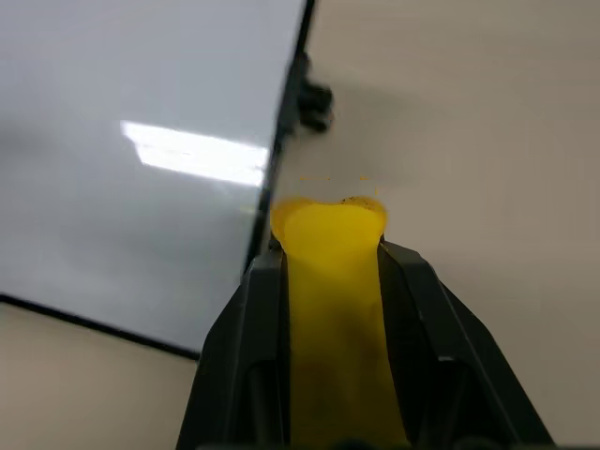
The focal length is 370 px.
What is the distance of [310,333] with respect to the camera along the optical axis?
8.5cm

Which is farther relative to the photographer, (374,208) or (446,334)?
(374,208)

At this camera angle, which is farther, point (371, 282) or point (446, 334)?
point (371, 282)

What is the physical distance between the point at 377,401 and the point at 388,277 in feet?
0.09

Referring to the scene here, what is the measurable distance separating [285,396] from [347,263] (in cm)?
3.7

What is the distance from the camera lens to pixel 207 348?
64 millimetres

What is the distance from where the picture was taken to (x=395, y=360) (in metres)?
0.08

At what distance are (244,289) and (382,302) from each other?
0.04m

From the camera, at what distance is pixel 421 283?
0.07m

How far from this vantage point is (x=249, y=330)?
0.211ft

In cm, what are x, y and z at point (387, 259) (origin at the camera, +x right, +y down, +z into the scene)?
(2.2, 0.8, 8.8)

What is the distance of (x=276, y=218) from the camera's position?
10.1cm

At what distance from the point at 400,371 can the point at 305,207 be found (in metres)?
0.05

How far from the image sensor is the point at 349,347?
0.09 m

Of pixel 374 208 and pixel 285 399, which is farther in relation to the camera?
pixel 374 208

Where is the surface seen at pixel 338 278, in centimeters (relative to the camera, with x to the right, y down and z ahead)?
(1.1, 1.3, 9.1)

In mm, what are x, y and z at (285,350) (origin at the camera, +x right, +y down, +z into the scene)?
(-2, 24, 72)

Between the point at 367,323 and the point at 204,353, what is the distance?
0.133 feet

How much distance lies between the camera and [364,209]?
0.340ft

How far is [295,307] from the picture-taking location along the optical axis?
8.7cm
